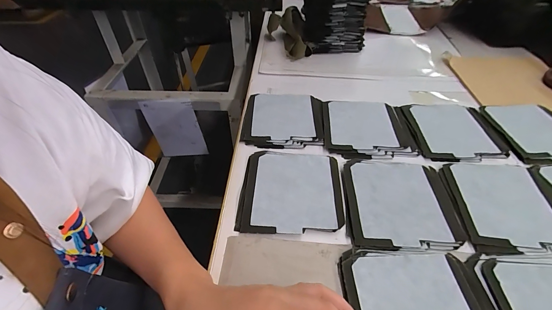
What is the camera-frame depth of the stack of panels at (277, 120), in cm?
48.8
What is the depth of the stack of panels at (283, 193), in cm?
38.1
